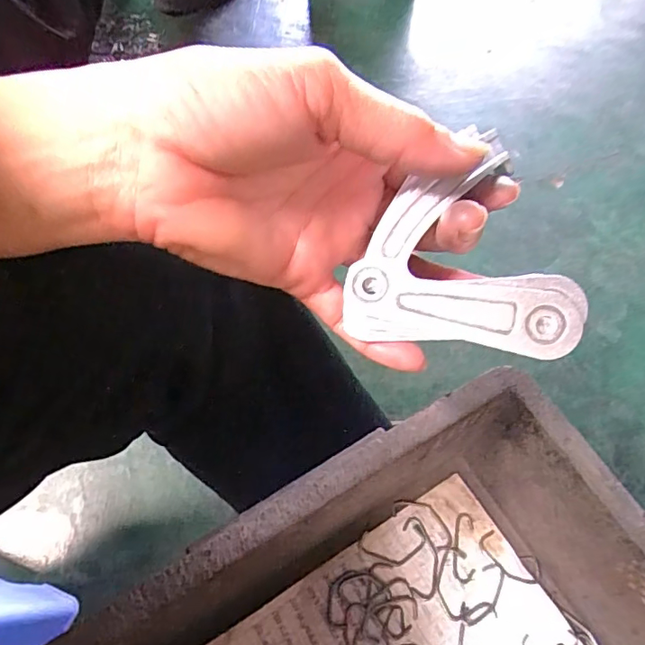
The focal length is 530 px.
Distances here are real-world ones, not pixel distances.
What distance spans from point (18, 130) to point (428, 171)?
4.84 inches

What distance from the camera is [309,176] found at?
0.180 metres

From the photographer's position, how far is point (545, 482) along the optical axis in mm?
262

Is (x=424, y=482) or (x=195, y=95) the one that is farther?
(x=424, y=482)

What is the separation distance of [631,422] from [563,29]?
1012mm

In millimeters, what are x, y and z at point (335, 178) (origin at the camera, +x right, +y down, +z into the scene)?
(5, -50, 184)

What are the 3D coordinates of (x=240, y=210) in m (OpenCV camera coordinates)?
(-0.025, -0.035, 0.165)

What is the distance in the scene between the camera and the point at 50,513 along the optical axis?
58.5 centimetres

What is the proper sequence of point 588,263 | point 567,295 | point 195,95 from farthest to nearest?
point 588,263, point 567,295, point 195,95

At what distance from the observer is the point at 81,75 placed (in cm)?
15.8

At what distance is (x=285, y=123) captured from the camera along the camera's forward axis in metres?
0.147

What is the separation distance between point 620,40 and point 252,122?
1.031m

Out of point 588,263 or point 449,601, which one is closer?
point 449,601

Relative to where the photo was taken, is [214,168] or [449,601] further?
[449,601]

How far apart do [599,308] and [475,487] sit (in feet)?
1.497

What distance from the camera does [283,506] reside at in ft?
0.752

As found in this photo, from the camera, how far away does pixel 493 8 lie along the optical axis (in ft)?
3.660

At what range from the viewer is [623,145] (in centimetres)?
82.0

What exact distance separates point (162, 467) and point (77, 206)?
0.507m

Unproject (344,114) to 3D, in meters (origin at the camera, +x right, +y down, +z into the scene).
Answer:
(0.006, -0.057, 0.147)

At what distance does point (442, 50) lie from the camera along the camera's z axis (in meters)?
1.242

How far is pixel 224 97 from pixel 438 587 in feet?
0.953

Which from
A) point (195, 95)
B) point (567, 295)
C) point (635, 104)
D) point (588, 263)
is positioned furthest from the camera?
point (635, 104)
